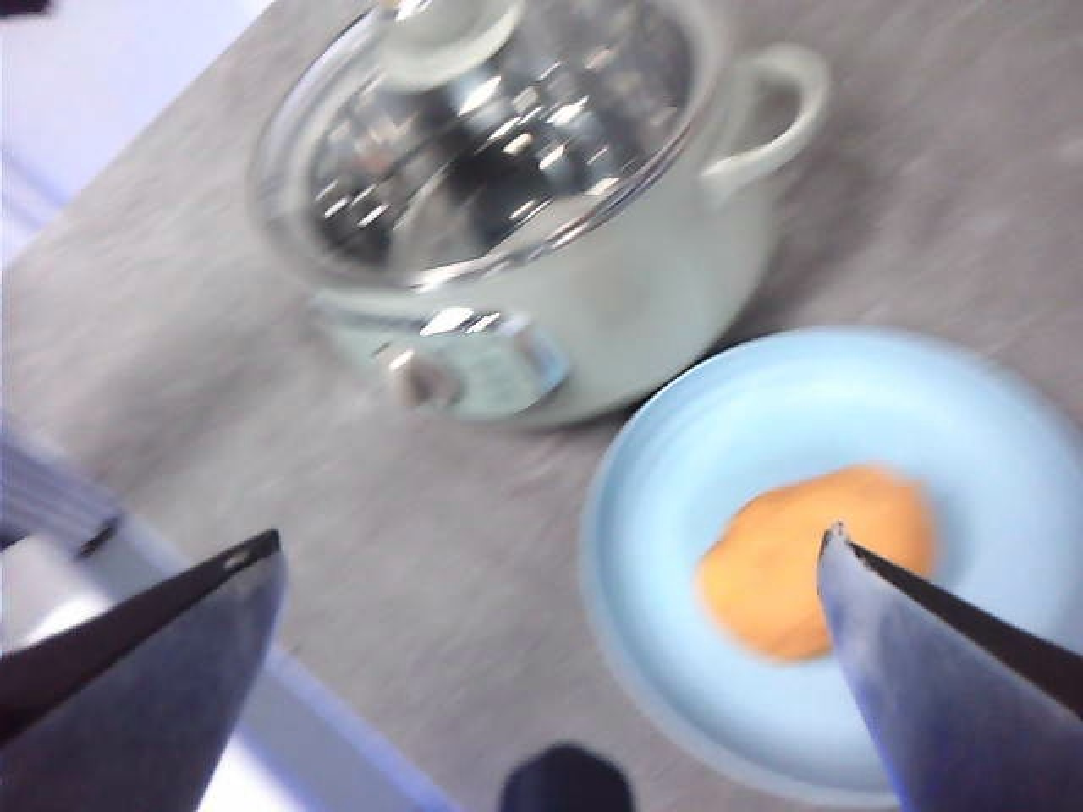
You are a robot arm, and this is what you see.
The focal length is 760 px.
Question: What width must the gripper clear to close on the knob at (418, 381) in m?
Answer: 0.039

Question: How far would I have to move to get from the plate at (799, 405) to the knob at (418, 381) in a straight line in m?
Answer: 0.179

